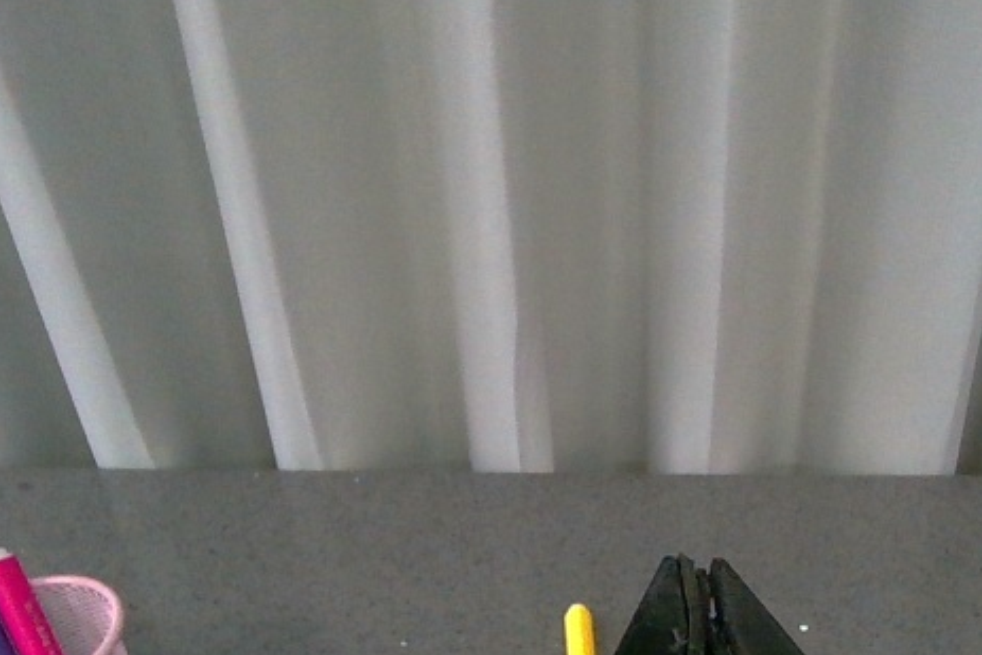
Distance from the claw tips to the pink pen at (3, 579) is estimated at 39 cm.
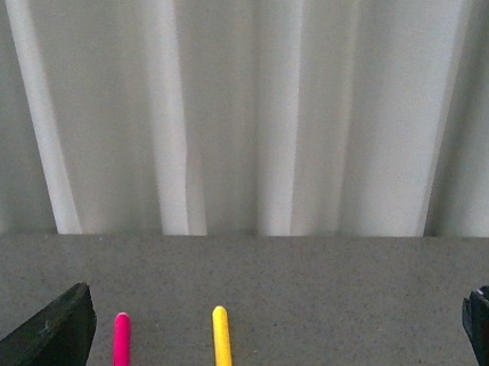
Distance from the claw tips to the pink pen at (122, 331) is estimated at 41 cm.
